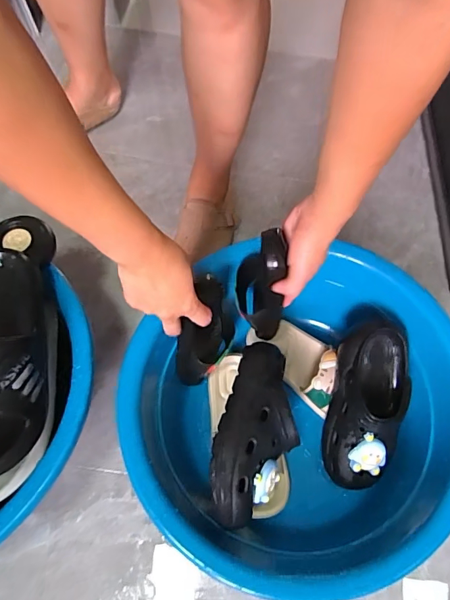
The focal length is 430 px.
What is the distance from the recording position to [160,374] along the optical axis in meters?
0.61

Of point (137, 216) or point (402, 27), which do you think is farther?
point (137, 216)

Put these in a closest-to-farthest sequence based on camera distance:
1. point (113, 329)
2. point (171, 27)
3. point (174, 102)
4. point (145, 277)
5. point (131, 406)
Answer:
point (145, 277) → point (131, 406) → point (113, 329) → point (174, 102) → point (171, 27)

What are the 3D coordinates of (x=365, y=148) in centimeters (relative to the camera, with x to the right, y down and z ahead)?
(11.5, -12.3, 34.2)

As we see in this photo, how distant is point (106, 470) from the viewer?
66.5 cm

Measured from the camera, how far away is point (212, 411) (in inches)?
26.01

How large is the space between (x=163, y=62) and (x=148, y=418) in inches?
33.07

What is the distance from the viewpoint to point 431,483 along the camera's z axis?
1.663 feet

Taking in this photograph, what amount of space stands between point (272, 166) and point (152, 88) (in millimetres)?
335

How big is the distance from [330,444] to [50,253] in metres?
0.48

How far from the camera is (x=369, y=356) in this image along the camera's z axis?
0.60m

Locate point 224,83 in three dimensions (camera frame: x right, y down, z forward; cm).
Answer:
(0.2, -28.1, 56.8)

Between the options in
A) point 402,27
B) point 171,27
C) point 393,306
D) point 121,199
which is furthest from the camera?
point 171,27

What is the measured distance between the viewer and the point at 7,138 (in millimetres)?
276

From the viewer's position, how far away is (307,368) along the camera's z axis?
688 mm

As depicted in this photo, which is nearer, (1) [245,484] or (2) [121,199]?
(2) [121,199]

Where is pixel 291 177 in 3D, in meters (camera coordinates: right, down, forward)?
(0.140, -0.250, 0.875)

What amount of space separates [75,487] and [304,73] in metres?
0.96

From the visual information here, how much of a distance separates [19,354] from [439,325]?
0.53 m

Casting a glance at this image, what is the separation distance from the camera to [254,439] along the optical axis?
1.684 ft

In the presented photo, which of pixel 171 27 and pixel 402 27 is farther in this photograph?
pixel 171 27

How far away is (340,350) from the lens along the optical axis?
2.078 feet

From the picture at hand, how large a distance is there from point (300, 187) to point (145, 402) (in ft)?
1.73
